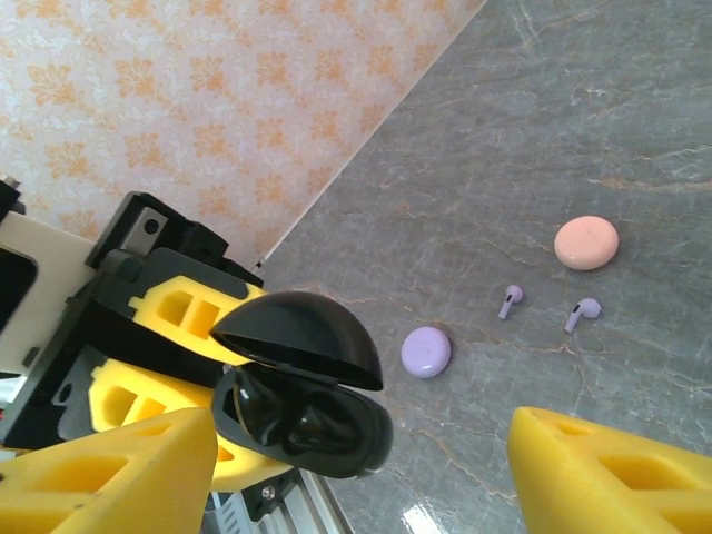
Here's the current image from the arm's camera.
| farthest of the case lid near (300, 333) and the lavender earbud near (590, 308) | lavender earbud |
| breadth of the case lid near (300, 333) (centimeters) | 2.1 |
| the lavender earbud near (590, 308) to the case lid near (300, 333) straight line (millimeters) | 314 |
